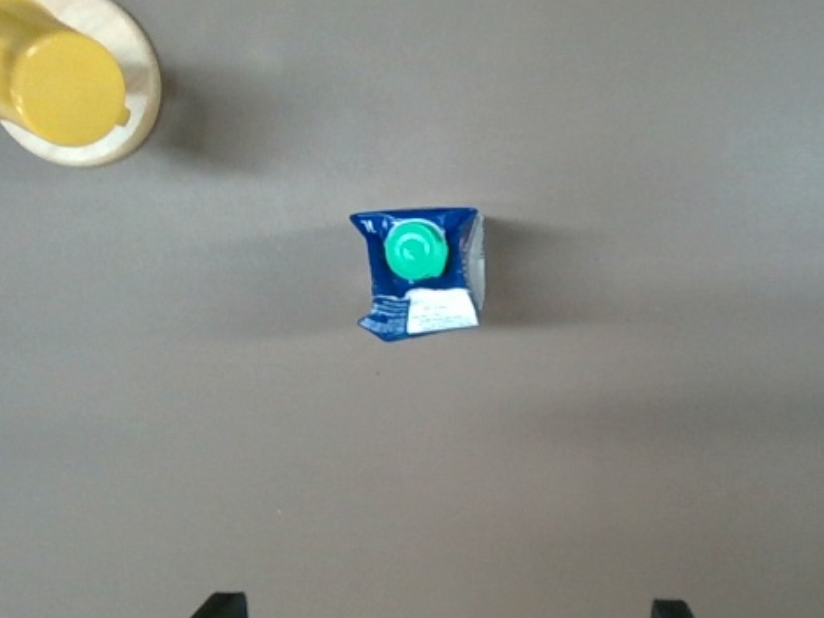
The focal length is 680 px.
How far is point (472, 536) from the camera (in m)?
0.61
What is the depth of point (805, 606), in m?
0.63
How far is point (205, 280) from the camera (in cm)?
56.5
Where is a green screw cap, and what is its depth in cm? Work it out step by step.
Position in the image: (414, 243)
Endpoints: (384, 250), (448, 250)
Size in pixels = 448 - 384 = 64 px
Real size: about 3.4 cm
Distance = focal length * real size / size in pixels = 680 * 3.4 / 64 = 36.1 cm
